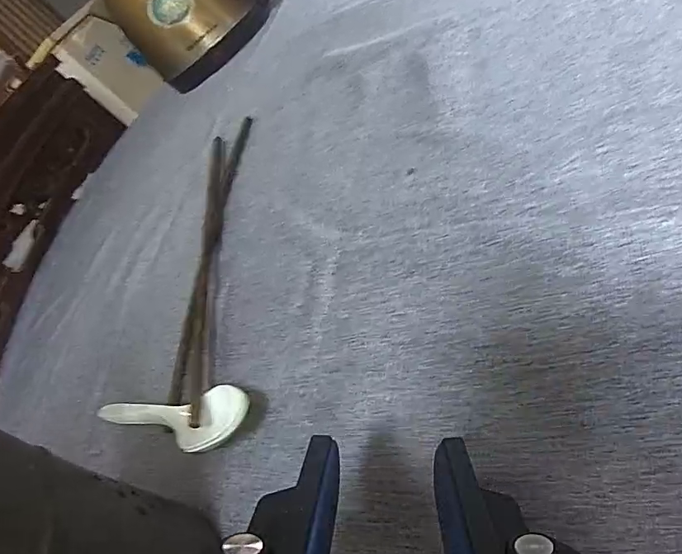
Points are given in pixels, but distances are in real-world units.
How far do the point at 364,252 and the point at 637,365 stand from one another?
0.12 meters

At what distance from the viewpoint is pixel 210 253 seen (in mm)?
285

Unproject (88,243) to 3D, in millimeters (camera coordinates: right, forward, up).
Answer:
(-267, 490, 40)

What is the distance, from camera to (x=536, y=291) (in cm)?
14.5

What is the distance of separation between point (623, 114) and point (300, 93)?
23.4 cm

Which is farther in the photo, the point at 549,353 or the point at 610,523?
the point at 549,353

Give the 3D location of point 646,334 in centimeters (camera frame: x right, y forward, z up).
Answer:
(8.0, 11.6, -1.4)

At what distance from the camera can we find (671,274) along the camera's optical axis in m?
0.12

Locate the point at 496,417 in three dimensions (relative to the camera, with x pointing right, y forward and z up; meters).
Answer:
(0.042, 0.131, -0.038)

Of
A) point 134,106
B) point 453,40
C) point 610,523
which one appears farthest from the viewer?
point 134,106

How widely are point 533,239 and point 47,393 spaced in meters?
0.38

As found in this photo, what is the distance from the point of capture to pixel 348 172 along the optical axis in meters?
0.24

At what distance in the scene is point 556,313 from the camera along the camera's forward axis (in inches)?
5.37

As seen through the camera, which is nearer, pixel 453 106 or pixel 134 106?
pixel 453 106

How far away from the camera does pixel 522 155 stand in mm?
179

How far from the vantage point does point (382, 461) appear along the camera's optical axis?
0.14 meters

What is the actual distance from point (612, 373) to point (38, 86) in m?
1.00

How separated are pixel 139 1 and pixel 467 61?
44.2 cm

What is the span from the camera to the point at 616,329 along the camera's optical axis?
0.12 meters

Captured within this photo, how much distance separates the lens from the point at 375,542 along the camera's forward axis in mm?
131

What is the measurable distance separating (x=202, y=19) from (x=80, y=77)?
1300 mm

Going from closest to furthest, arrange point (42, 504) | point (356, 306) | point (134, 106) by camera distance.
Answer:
point (42, 504)
point (356, 306)
point (134, 106)

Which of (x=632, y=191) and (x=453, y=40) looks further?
(x=453, y=40)
